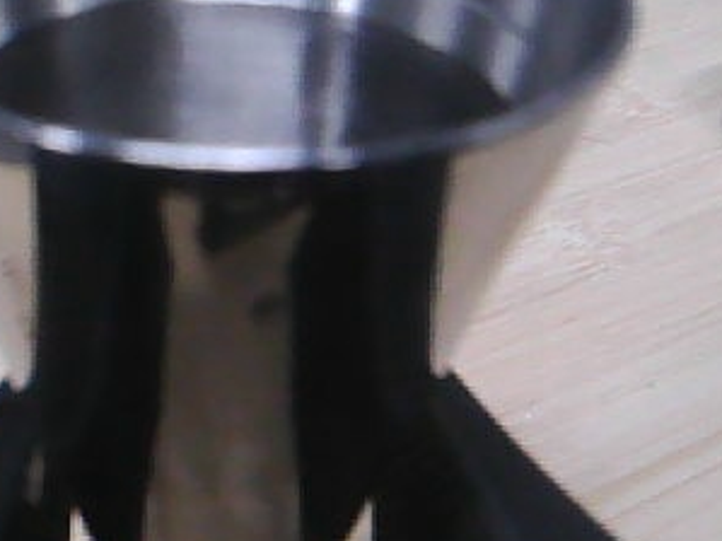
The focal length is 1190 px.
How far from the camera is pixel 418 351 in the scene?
77mm

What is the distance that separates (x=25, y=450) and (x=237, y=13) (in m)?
0.039

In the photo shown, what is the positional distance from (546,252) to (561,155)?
17.9 centimetres

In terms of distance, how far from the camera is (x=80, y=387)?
75 millimetres

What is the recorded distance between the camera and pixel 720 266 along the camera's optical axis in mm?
248

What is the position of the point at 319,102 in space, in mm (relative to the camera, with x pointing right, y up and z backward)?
(-3, 13, -89)

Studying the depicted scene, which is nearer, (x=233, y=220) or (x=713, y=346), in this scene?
(x=233, y=220)

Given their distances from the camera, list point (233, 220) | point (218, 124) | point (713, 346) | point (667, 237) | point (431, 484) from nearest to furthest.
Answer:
point (233, 220), point (218, 124), point (431, 484), point (713, 346), point (667, 237)

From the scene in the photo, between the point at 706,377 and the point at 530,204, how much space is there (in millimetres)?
159

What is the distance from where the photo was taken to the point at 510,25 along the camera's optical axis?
87 mm

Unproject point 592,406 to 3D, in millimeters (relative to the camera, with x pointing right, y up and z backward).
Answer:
(39, -22, -213)

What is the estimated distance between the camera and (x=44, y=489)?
0.337 ft

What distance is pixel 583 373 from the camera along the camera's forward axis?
0.220m

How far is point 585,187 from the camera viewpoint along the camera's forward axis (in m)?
0.267

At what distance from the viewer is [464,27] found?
0.297ft

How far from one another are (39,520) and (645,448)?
126 mm

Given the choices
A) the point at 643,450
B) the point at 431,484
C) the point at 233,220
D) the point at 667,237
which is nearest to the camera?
the point at 233,220

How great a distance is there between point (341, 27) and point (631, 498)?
0.124 metres

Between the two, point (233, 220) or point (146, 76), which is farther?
point (146, 76)

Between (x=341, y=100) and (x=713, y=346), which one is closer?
(x=341, y=100)

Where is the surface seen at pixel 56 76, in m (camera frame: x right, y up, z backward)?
(-0.023, 0.015, -0.088)

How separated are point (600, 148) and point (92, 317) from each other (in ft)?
0.741

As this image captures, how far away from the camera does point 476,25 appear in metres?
0.090
